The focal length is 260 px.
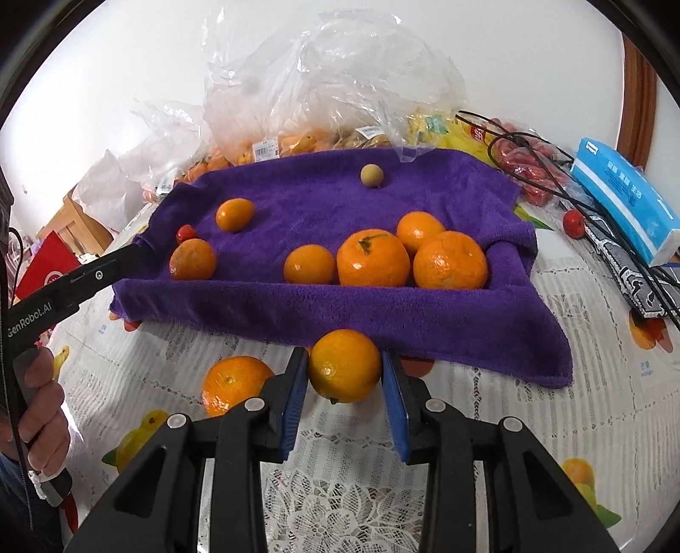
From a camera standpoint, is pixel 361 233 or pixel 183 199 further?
pixel 183 199

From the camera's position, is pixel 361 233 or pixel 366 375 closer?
pixel 366 375

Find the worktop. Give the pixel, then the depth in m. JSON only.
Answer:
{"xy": [453, 393], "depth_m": 0.119}

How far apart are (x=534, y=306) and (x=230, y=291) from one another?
0.163 m

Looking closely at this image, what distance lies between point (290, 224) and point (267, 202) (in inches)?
2.59

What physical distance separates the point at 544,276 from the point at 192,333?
27.0cm

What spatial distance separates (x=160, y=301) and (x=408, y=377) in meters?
0.183

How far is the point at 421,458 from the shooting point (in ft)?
0.213

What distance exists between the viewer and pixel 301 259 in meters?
0.158

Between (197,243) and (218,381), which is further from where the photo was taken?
(197,243)

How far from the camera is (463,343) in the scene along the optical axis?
121 millimetres

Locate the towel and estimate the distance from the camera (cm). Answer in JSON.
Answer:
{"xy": [323, 306], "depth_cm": 13.2}

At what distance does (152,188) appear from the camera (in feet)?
1.106

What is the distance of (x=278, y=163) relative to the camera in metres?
0.284

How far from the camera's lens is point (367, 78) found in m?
0.256

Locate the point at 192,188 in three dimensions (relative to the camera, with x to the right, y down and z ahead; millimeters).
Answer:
(-190, -125, 268)

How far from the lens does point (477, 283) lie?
0.124 m

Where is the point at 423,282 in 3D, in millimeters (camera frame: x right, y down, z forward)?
(42, -4, 136)

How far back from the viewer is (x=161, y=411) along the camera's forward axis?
0.130 m
